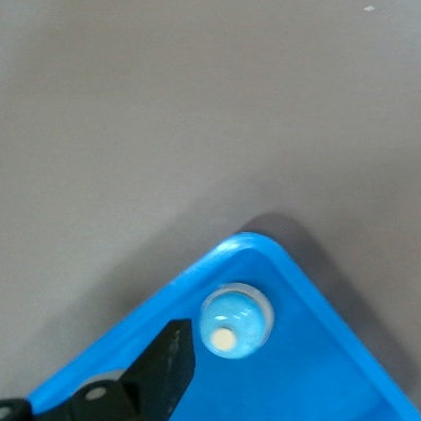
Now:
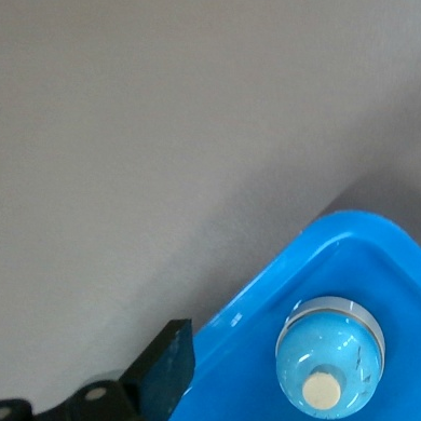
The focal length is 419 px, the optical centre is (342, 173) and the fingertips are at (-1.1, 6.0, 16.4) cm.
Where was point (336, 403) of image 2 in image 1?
[232, 347]
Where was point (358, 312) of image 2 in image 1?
[257, 295]
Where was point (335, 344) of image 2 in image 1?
[236, 312]
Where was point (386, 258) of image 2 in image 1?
[275, 267]
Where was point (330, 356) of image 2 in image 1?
[232, 319]
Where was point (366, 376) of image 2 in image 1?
[254, 334]
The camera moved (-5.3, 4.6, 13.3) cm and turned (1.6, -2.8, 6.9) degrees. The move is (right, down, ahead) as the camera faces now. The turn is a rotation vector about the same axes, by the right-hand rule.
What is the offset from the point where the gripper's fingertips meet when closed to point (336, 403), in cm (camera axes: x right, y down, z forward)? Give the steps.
Same point in image 1: (232, 347)
Lens distortion: small
With the camera's turn undone = (232, 347) rotated by (-1.6, 2.8, -6.9) degrees = (275, 370)
Disparity in x = 275 - 336 = -61 px
Pixels from centre = 275 - 342 = -67 px
Depth = (focal length · move right - pixels from centre · move ahead) / disparity = (419 · (-5.3) - (-67) · 13.3) / (-61) = (-2220.7 - (-891.1)) / (-61) = -1329.6 / (-61) = 21.8 cm
Right of the camera = (x - centre x) · depth / focal length = (336 - 342) · 21.8 / 419 = -0.3 cm
Down from the camera = (y - centre y) · depth / focal length = (403 - 173) · 21.8 / 419 = 12.0 cm
From the fingertips = (right, down, depth) - fingertips = (-0.3, 12.0, 21.8) - (-1.1, 6.0, 16.4) = (0.8, 6.0, 5.4) cm
Between the fingers? no
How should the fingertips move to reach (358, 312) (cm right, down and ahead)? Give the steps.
Same point in image 1: (257, 295)
Lens distortion: small
With the camera's turn undone = (257, 295) rotated by (-1.6, 2.8, -6.9) degrees = (293, 315)
Disparity in x = 293 - 358 = -65 px
Pixels from centre = 293 - 342 = -49 px
Depth = (focal length · move right - pixels from centre · move ahead) / disparity = (419 · (-5.3) - (-49) · 13.3) / (-65) = (-2220.7 - (-651.7)) / (-65) = -1569 / (-65) = 24.1 cm
Right of the camera = (x - centre x) · depth / focal length = (358 - 342) · 24.1 / 419 = 0.9 cm
Down from the camera = (y - centre y) · depth / focal length = (312 - 173) · 24.1 / 419 = 8.0 cm
From the fingertips = (right, down, depth) - fingertips = (0.9, 8.0, 24.1) - (-1.1, 6.0, 16.4) = (2.0, 2.0, 7.7) cm
Between the fingers? no
